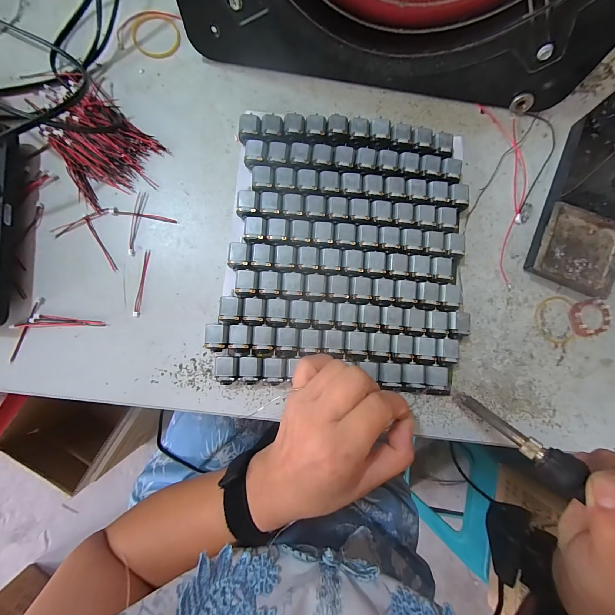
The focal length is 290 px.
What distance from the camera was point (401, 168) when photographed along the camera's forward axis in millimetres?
258

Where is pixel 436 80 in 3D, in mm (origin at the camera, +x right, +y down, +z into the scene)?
(120, -211, 267)

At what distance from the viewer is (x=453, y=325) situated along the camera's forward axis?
0.247m

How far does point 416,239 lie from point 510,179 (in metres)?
0.121

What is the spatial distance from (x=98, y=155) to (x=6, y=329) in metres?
0.165

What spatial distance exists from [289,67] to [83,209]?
0.230 metres

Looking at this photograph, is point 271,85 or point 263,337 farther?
point 271,85

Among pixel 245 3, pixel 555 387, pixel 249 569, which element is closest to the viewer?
pixel 249 569

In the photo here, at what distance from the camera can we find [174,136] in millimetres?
266

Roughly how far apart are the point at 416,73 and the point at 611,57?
219mm

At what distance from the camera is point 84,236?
0.827 ft

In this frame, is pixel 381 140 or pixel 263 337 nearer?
pixel 263 337

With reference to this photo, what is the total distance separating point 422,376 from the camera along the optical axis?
24.1 cm

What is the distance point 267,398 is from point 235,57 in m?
0.314

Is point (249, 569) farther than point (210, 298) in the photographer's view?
No

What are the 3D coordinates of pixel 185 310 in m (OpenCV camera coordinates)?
(-0.108, 0.002, 0.253)

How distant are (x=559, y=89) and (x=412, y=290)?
9.03 inches

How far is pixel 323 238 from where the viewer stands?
0.815 ft

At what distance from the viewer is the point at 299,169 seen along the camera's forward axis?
0.255 meters

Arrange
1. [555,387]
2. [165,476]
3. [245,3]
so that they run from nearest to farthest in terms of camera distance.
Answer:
1. [245,3]
2. [555,387]
3. [165,476]

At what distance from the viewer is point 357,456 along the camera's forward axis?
0.545 ft

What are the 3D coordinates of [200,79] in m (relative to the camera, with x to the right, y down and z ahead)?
(-0.101, -0.216, 0.272)

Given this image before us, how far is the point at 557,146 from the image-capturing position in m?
0.282
